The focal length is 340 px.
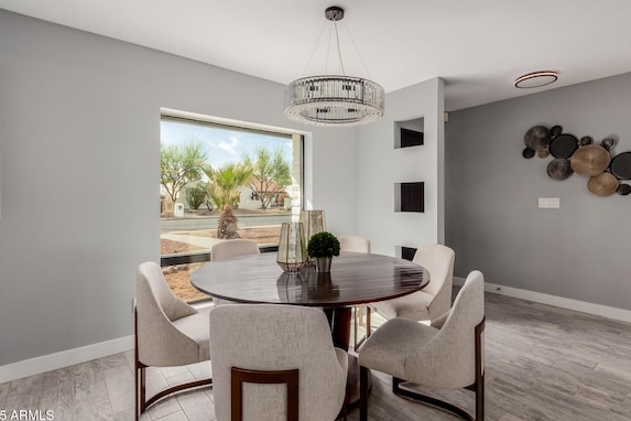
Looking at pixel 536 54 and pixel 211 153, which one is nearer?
pixel 536 54

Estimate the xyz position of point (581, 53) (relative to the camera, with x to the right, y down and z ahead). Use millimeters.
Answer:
(2305, -1357, 2825)

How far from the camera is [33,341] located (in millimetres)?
2475

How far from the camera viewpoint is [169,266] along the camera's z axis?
3.28 meters

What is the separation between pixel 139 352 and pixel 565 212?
4.23 m

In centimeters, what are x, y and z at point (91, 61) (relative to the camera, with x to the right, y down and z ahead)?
(-171, -115, 265)

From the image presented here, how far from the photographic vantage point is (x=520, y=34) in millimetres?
2515

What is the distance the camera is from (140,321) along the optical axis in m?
1.71

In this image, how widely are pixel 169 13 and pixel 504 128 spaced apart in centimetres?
388

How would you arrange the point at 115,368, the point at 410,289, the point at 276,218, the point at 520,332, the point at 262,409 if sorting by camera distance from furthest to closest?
the point at 276,218
the point at 520,332
the point at 115,368
the point at 410,289
the point at 262,409

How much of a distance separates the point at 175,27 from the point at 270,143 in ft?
5.35

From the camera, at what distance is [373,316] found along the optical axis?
354 centimetres

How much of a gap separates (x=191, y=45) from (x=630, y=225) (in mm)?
4471

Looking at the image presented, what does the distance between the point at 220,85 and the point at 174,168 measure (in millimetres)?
915

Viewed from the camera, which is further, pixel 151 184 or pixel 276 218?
pixel 276 218

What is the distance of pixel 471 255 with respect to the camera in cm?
460

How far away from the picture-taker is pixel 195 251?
135 inches

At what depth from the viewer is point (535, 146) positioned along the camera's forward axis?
3.88 meters

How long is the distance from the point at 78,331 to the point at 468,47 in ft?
12.4

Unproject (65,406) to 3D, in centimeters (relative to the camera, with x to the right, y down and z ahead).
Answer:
(-146, 114, 209)

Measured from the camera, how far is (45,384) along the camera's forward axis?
7.68 ft

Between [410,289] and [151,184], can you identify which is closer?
[410,289]

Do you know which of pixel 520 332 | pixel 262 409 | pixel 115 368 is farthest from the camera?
pixel 520 332
